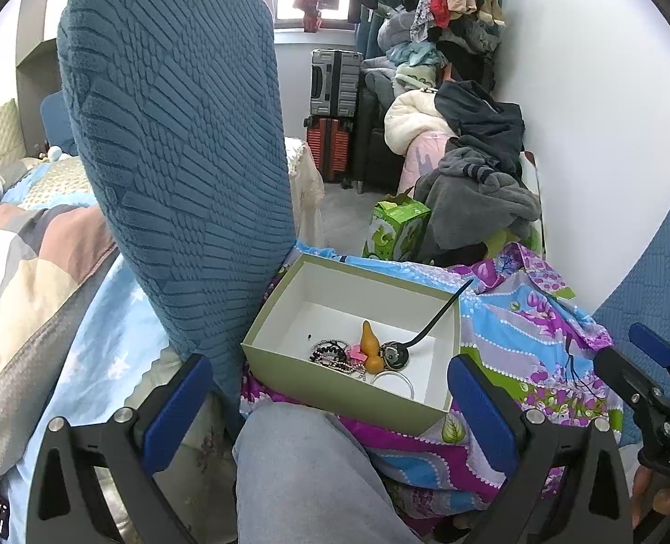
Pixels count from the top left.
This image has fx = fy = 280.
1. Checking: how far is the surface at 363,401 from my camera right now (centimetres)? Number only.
29.3
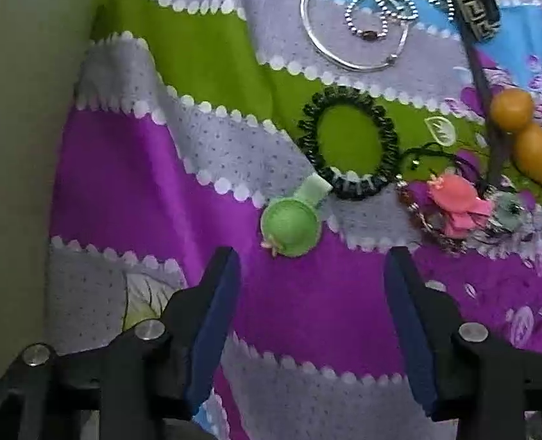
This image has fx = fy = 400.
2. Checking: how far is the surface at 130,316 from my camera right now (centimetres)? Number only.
15.2
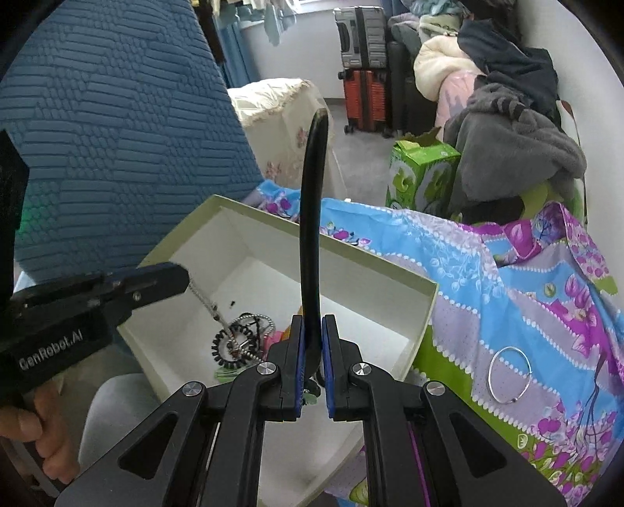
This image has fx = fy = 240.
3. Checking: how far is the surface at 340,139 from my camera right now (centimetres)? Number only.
134.0
